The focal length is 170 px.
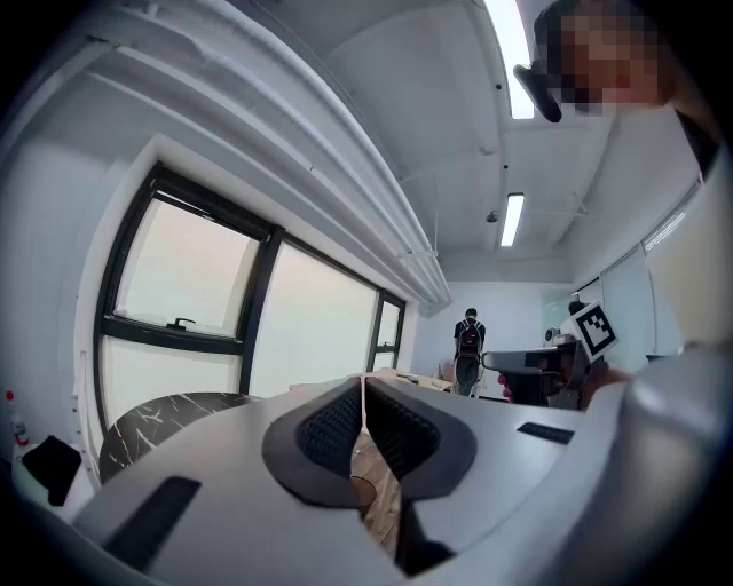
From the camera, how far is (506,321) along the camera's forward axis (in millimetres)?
2827

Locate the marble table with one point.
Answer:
[159,418]

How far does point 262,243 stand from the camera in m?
1.10

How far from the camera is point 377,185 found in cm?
93.8

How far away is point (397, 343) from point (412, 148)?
2.90 meters

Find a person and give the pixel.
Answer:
(467, 342)

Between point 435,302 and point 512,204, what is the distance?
8.073ft

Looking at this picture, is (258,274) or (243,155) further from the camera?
(258,274)

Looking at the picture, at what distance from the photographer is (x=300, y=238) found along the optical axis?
4.348 ft

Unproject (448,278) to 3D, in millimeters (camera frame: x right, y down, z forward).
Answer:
(1905, -306, 3691)

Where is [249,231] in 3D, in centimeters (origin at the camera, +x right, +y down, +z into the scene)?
(-76.0, -40.0, 98.5)

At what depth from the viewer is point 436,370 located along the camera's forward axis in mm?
3161

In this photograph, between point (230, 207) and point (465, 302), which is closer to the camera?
point (230, 207)

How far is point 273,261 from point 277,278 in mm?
174

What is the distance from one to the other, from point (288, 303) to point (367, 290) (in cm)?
113.5

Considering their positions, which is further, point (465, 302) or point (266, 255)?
point (465, 302)

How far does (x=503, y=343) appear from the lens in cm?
273.6

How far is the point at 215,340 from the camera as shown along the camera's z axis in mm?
844

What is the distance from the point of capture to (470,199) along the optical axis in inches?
89.53
